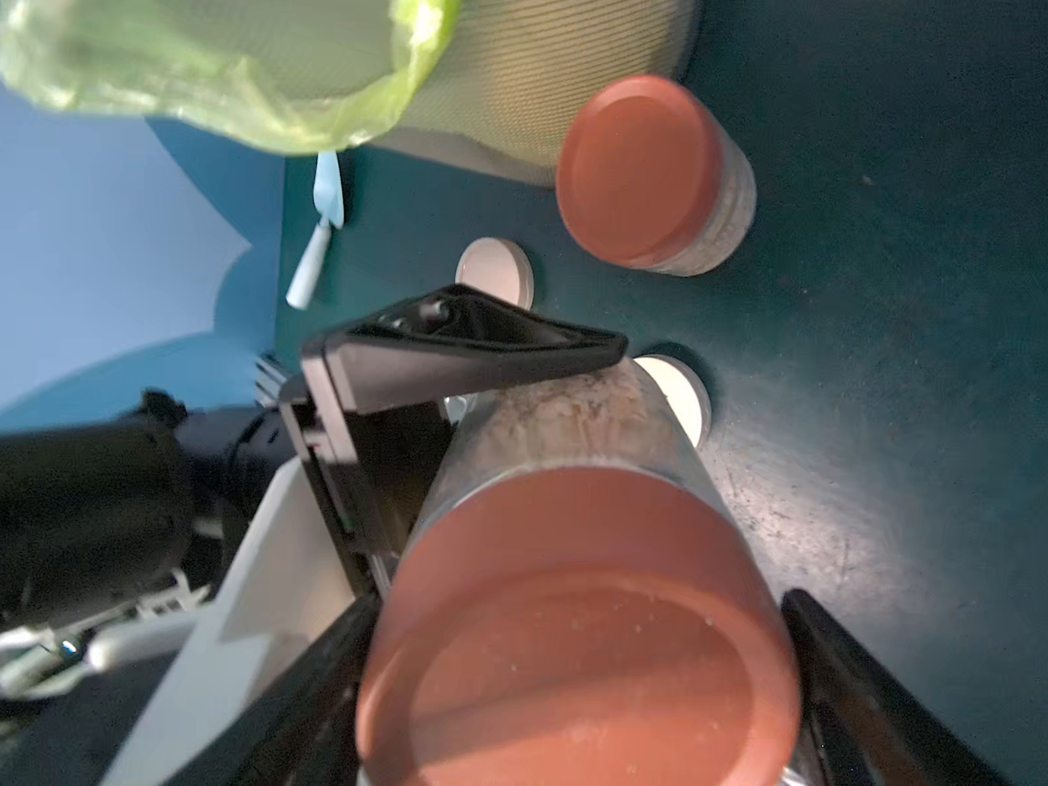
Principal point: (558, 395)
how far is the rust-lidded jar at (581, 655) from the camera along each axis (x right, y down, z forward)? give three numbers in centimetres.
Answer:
(0.2, 4.0, 6.7)
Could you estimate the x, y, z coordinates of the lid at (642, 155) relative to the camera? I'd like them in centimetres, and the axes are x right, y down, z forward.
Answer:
(3.6, -9.4, 20.9)
